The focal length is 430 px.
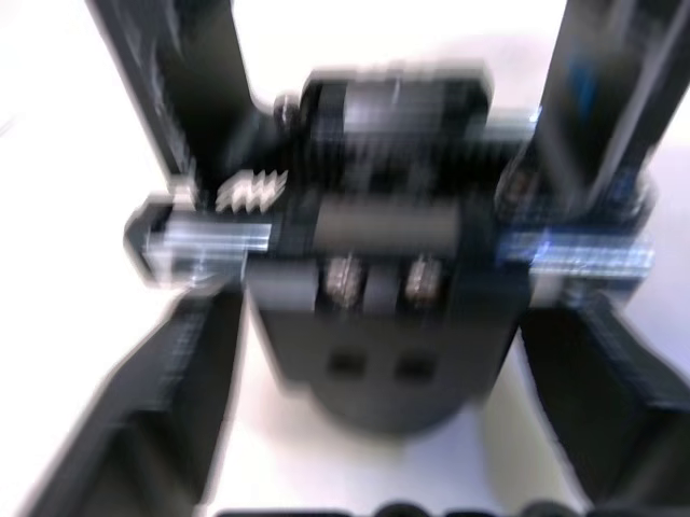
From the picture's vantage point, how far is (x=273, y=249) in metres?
0.061

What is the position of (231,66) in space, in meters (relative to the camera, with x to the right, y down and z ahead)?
(-0.019, -0.032, 0.072)

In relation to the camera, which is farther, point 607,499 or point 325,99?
point 325,99

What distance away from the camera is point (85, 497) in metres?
0.051

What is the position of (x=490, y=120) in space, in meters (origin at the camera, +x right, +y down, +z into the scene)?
(0.027, -0.026, 0.079)

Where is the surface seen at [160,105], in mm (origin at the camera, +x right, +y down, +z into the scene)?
(-25, -21, 57)

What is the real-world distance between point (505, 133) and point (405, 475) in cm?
7.8

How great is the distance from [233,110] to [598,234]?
0.062 metres

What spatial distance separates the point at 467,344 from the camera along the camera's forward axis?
6.2 centimetres

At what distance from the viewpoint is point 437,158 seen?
7.9cm

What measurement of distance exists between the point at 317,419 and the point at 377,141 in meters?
0.069

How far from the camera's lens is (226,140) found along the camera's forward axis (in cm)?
7.3

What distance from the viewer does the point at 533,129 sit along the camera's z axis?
0.075m

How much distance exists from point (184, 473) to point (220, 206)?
4.2cm

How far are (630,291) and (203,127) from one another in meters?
0.068

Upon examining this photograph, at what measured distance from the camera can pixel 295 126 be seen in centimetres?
8.2

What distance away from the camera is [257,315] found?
0.061 meters

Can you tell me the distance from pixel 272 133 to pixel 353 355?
0.043 m

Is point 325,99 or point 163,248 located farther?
point 325,99

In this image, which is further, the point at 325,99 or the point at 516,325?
the point at 325,99

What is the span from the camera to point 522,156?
0.073m
